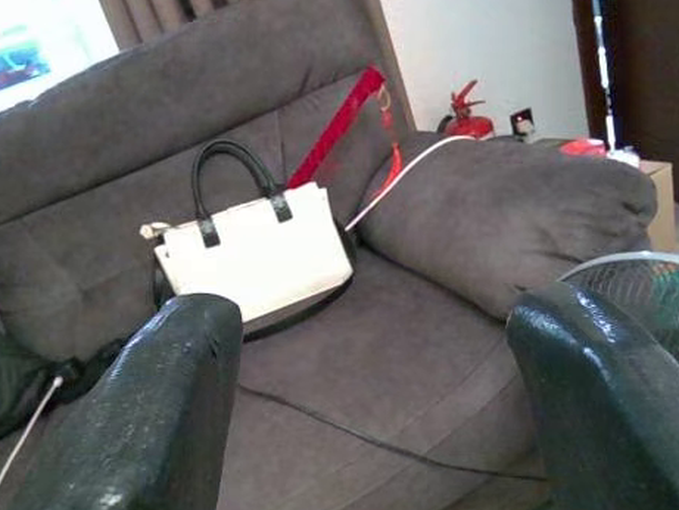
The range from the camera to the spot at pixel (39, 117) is 110.0 cm.
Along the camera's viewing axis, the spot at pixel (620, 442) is 6.6 cm out.
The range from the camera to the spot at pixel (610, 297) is 63.1 cm.
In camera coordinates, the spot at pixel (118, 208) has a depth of 108.9 cm.
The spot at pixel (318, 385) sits 79.8 cm from the camera.
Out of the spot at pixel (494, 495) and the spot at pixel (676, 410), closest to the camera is the spot at pixel (676, 410).
